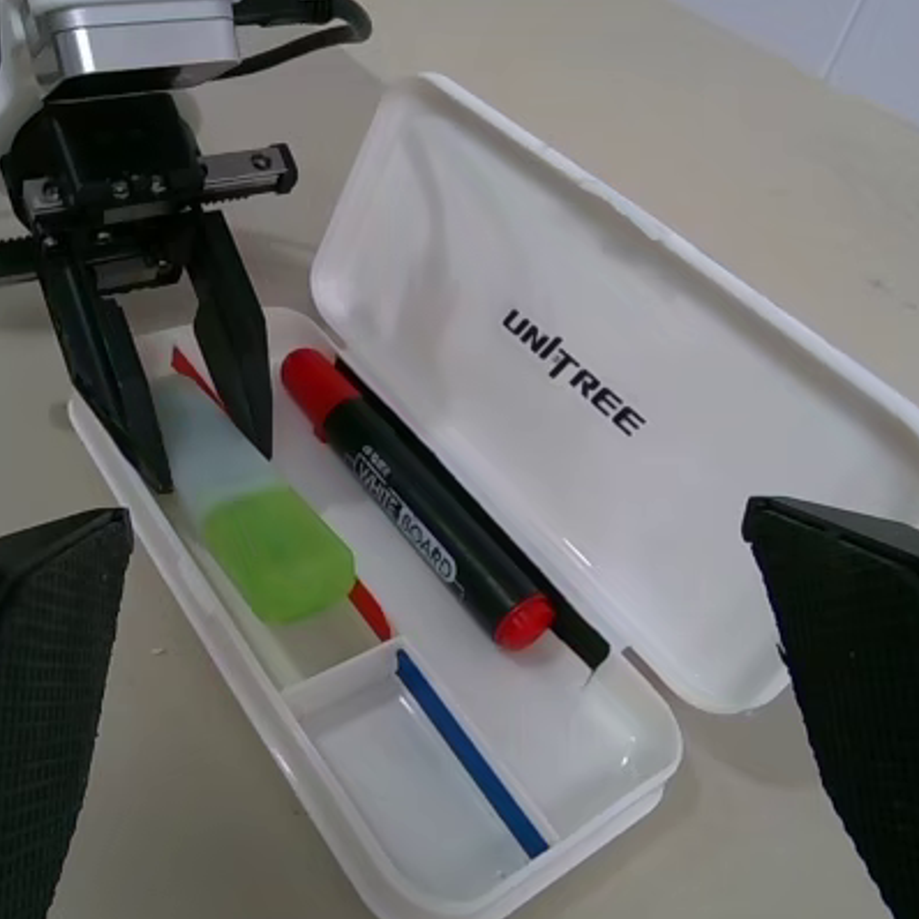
The width across the red marker at column 511, row 608 works out to 2 centimeters.
